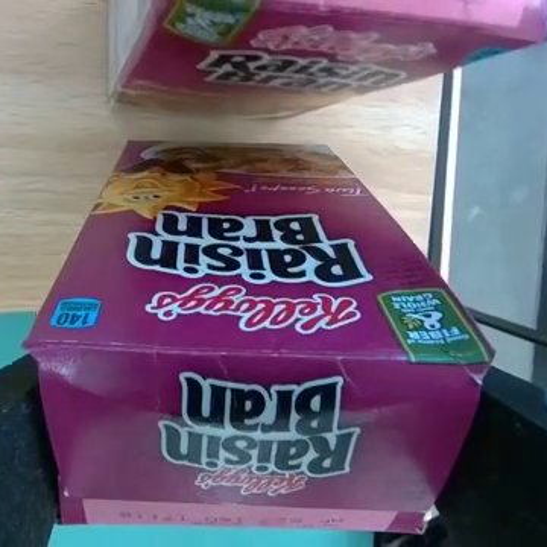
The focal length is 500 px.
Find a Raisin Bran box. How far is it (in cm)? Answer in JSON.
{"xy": [262, 379], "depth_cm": 7.2}
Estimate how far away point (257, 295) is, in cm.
8.3
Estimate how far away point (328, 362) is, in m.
0.071
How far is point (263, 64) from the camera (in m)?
0.111
